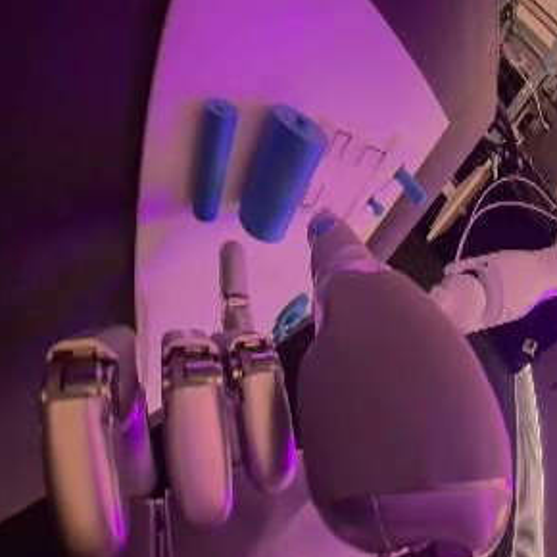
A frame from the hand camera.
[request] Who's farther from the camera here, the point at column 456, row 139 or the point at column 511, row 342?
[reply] The point at column 511, row 342.
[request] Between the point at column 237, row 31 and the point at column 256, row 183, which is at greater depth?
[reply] The point at column 256, row 183.
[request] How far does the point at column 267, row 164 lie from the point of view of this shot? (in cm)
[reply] About 12.9 cm.
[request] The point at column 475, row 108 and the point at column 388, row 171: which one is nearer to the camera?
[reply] The point at column 388, row 171.
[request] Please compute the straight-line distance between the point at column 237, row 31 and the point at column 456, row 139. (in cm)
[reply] About 46.7 cm.
